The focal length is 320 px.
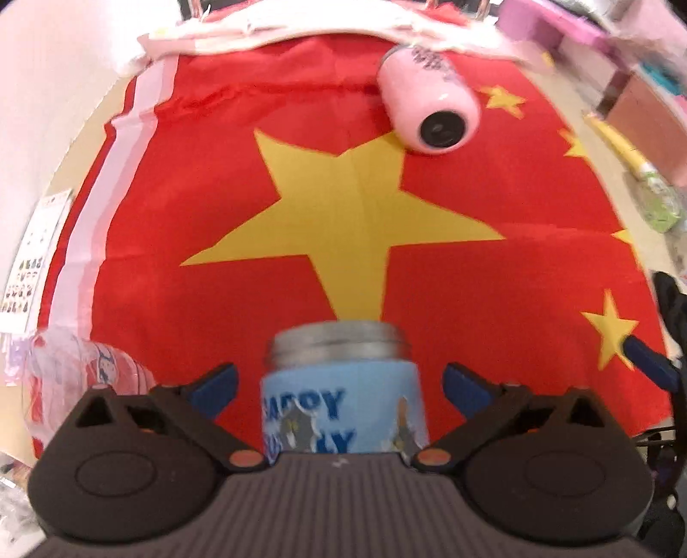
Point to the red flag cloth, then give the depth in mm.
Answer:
[471,300], 225 mm

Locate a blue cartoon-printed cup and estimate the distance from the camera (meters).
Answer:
[344, 399], 0.103 meters

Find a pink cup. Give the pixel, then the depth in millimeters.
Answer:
(429, 107), 230 millimeters

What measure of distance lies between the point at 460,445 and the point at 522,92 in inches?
19.86

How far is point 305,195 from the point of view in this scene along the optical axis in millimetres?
262

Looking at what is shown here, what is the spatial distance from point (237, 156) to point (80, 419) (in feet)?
0.91

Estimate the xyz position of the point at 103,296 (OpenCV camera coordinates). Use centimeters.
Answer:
(-20.6, 0.7, 22.2)

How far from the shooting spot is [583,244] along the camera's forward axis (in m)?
0.25

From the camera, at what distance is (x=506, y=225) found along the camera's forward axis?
253 mm

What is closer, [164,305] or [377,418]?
[377,418]

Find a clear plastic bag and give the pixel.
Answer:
(76,368)

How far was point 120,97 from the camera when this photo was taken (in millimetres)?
370

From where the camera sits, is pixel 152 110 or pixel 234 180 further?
pixel 152 110

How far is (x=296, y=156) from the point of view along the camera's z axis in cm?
28.2

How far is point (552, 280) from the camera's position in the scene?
9.15 inches

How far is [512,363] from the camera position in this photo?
0.21m

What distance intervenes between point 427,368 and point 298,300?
0.10 m

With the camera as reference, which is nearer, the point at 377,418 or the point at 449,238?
the point at 377,418

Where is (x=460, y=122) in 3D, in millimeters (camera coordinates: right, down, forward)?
(104, -145, 239)

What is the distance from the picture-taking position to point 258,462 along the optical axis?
59 mm

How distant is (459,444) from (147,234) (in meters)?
0.28
